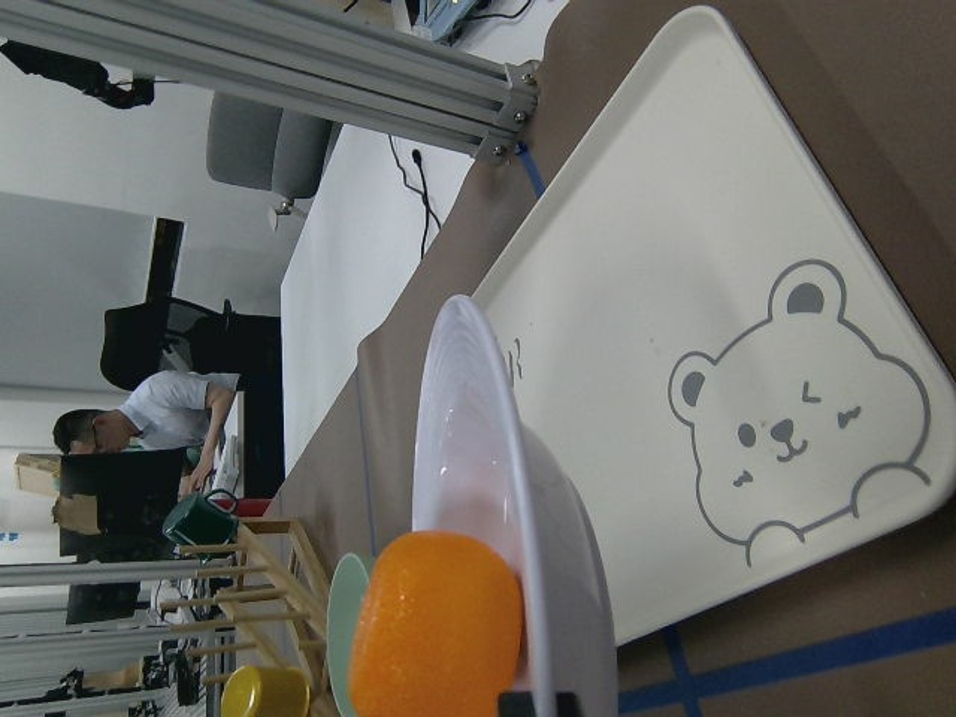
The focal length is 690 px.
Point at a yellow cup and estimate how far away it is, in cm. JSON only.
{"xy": [257, 690], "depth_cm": 72.9}
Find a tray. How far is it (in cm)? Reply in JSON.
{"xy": [732, 381], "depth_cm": 31.7}
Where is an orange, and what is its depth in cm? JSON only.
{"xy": [436, 646], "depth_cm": 18.0}
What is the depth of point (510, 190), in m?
0.520
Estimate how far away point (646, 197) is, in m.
0.382
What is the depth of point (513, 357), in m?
0.493
